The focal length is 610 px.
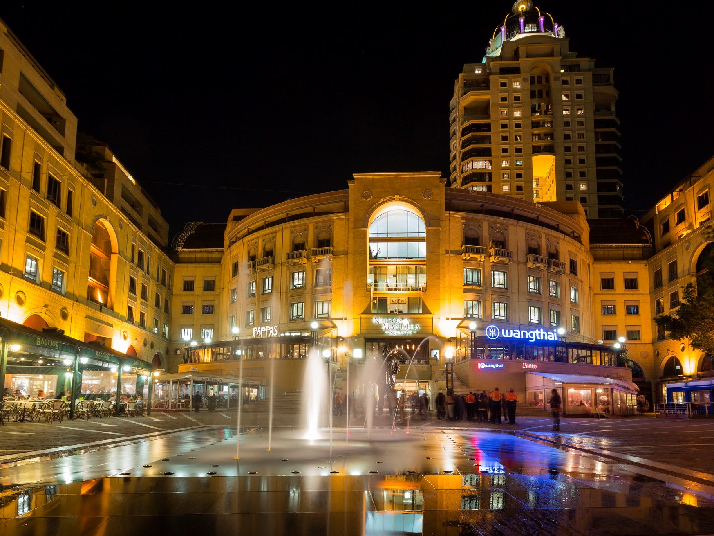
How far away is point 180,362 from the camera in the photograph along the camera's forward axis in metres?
70.7

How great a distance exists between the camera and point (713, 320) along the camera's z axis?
1315 inches

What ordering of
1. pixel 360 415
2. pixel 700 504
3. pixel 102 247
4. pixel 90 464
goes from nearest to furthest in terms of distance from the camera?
1. pixel 700 504
2. pixel 90 464
3. pixel 360 415
4. pixel 102 247

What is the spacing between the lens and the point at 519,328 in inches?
2198

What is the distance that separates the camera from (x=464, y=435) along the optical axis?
2174 cm

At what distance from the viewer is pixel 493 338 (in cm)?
5205

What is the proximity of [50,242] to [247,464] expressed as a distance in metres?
32.7

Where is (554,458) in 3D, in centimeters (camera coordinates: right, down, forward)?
(446, 430, 1346)

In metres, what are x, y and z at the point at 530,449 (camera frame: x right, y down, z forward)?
(4.61, 4.82, 15.92)

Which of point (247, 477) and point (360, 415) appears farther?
point (360, 415)

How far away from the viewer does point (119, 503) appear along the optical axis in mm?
7910

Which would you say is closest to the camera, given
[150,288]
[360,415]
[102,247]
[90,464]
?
[90,464]

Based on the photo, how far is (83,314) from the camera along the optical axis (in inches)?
1745

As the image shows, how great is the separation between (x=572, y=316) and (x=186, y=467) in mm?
57237

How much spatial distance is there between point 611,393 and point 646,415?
5.96m

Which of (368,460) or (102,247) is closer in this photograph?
(368,460)

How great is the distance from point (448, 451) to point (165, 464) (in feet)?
21.7

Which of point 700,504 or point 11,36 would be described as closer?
point 700,504

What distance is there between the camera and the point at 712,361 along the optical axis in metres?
54.1

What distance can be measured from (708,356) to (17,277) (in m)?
56.0

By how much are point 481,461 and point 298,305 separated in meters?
48.1

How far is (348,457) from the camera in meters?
13.1

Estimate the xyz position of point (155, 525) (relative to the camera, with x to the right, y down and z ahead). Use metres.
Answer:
(-2.17, 2.78, 6.65)
